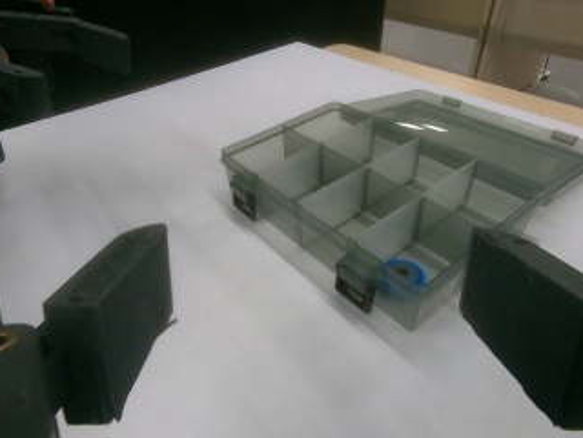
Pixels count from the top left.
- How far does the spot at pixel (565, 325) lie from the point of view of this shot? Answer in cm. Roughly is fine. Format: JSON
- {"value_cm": 6}
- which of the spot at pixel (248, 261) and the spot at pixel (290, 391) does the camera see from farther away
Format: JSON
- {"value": "spot at pixel (248, 261)"}
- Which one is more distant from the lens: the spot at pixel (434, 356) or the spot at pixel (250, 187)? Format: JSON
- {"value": "spot at pixel (250, 187)"}
